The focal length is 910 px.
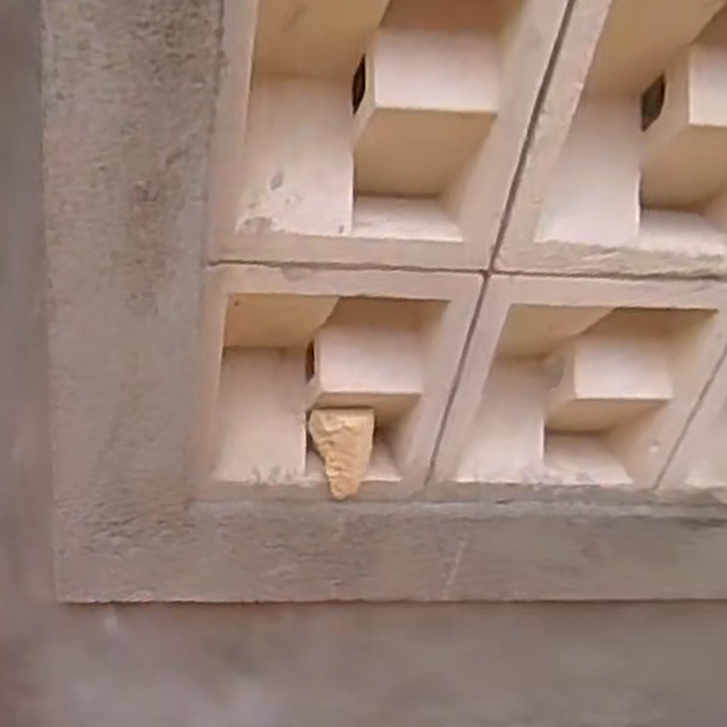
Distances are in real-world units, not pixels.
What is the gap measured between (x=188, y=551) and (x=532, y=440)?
11.57 inches

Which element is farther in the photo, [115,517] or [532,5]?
[115,517]

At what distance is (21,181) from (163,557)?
0.31 metres

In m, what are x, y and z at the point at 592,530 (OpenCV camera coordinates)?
(0.186, 0.143, 0.794)

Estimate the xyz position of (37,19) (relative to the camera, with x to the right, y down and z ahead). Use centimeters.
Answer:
(-18.0, -18.5, 51.5)

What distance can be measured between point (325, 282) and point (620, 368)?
0.26 meters

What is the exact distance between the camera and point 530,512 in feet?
2.56

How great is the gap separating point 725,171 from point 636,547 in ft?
0.98

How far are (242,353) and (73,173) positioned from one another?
219mm

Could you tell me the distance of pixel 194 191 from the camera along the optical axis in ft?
1.90

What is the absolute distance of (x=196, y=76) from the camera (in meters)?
0.55

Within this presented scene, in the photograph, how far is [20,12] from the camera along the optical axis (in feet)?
1.68

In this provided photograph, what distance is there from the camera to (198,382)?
25.61 inches

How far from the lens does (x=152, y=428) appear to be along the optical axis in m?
0.65

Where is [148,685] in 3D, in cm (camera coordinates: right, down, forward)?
(-19.9, 29.9, 79.7)

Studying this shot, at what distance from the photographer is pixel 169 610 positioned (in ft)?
2.46

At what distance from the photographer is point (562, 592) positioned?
832 mm

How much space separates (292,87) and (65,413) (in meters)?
0.26

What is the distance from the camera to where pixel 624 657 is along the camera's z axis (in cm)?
92.1

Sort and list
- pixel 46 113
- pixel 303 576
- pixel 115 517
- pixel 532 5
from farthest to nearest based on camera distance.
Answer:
pixel 303 576 → pixel 115 517 → pixel 532 5 → pixel 46 113

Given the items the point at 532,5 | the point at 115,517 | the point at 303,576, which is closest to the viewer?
the point at 532,5

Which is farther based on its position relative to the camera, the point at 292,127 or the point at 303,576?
the point at 303,576

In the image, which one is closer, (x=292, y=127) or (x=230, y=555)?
(x=292, y=127)
